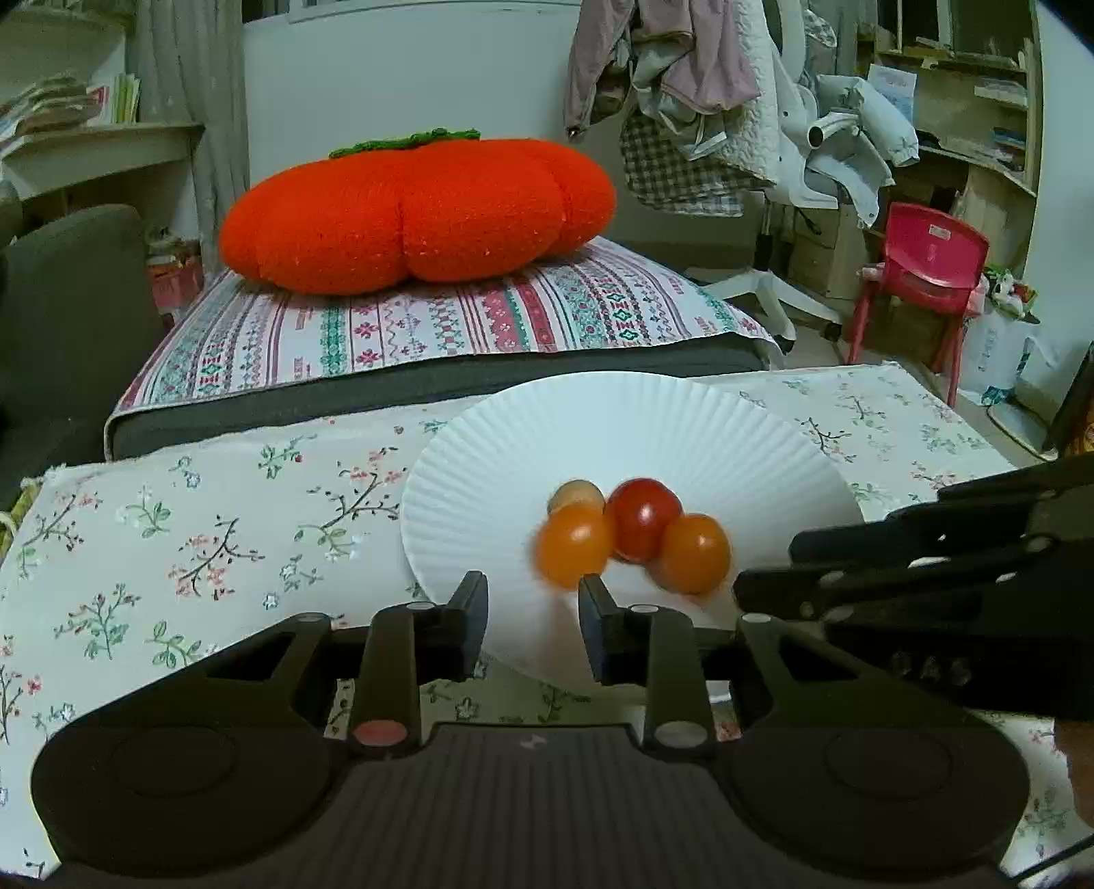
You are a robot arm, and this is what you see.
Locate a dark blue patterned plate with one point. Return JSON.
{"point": null}
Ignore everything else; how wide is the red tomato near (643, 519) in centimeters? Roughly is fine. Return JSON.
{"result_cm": 3}
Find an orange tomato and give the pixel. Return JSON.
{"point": [572, 545]}
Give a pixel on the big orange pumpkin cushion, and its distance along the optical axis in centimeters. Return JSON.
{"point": [417, 212], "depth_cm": 31}
